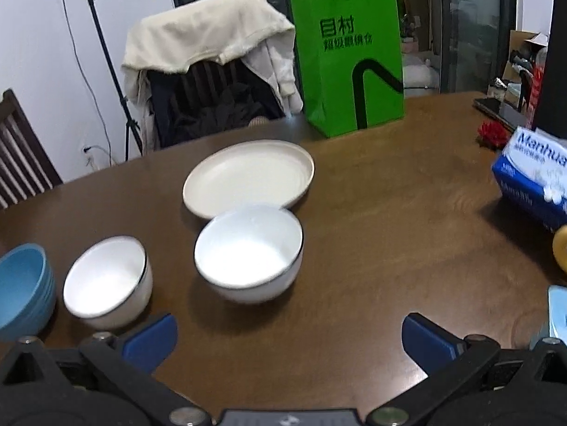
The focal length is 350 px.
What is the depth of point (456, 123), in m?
0.612
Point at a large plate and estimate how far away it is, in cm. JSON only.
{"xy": [267, 172], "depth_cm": 54.2}
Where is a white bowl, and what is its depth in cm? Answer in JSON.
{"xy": [249, 249], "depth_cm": 40.3}
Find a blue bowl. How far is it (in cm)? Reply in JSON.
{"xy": [17, 285], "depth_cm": 39.7}
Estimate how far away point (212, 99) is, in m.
1.325
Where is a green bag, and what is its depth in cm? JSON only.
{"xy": [348, 23], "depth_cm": 49.4}
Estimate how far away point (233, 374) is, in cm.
31.5
